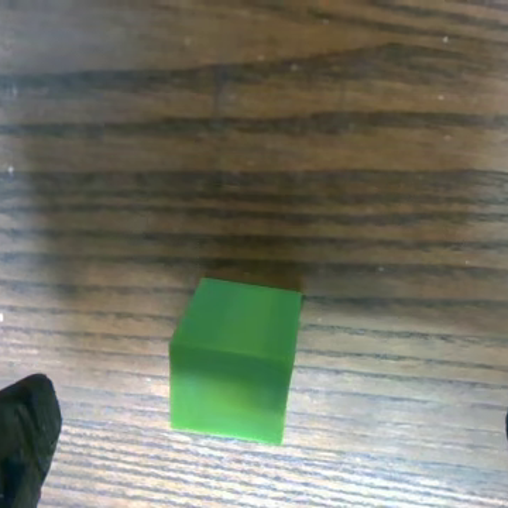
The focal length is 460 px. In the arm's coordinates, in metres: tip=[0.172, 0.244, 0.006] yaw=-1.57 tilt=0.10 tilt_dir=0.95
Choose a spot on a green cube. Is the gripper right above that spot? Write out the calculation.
Green cube: pixel (237, 359)
Where the gripper would land: (285, 400)
Gap right in the image ≈ -0.010 m
Gap up in the image ≈ 0.012 m
Image right, in the arm's axes = (cos(yaw), sin(yaw)) = (cos(-1.57), sin(-1.57)) = (0.001, -1.000)
Image up, in the arm's axes = (-sin(yaw), cos(yaw)) = (1.000, 0.001)
Move = gap right · image right + gap up · image up = -0.010 · (0.001, -1.000) + 0.012 · (1.000, 0.001) = (0.012, 0.010) m
New position = tip + move = (0.172, 0.244) + (0.012, 0.010) = (0.184, 0.254) m
Length of the move = √(0.012² + 0.010²) = 0.016 m
Lined up (within 0.02 m)? 0.016 < 0.02, so yes
